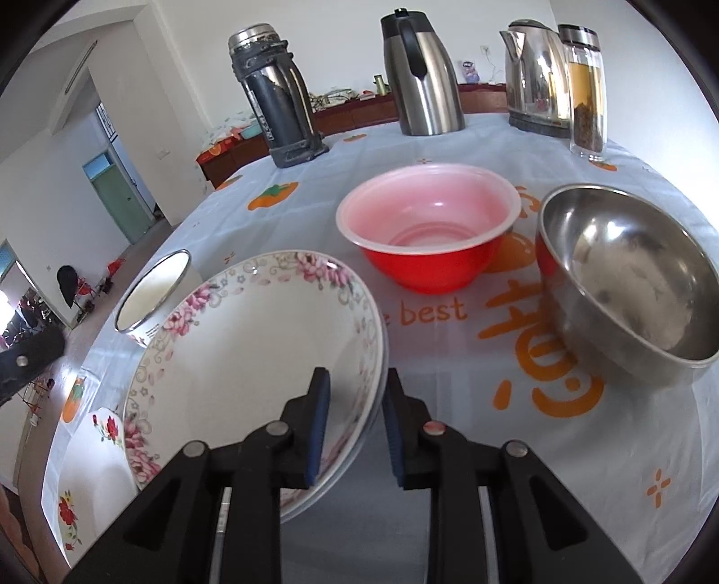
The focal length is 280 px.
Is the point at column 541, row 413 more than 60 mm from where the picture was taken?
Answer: yep
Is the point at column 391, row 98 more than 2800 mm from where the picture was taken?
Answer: nope
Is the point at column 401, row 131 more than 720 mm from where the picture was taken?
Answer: nope
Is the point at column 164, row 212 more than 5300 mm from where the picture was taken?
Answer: nope
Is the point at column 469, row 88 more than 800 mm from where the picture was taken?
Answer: yep
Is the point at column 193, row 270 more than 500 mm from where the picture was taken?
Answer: nope
